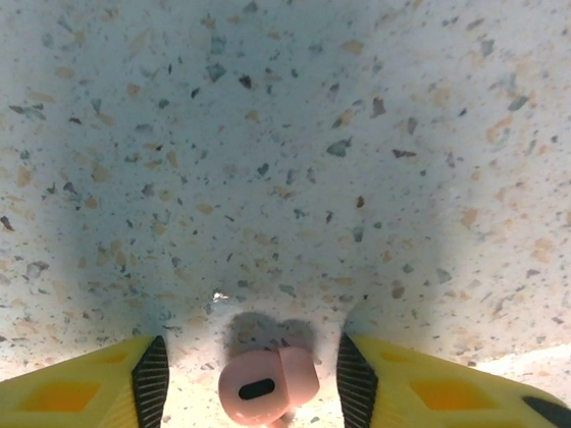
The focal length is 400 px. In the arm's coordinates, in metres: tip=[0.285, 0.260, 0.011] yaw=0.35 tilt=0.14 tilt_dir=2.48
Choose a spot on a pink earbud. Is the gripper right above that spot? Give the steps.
Pink earbud: at (268, 383)
Where the gripper would land: (252, 357)
Gap right in the picture ≈ 0.005 m
Gap up in the picture ≈ -0.002 m
Picture right, in the arm's axes = (cos(yaw), sin(yaw)) = (cos(0.35), sin(0.35)) = (0.939, 0.343)
Picture up, in the arm's axes = (-sin(yaw), cos(yaw)) = (-0.343, 0.939)
Move = gap right × picture right + gap up × picture up = 0.005 × (0.939, 0.343) + (-0.002) × (-0.343, 0.939) = (0.005, 0.000) m
New position = tip + move = (0.285, 0.260) + (0.005, 0.000) = (0.290, 0.260) m
Distance to move = √(0.005² + 0.000²) = 0.005 m
Lined up (within 0.02 m)? 0.005 < 0.02, so yes
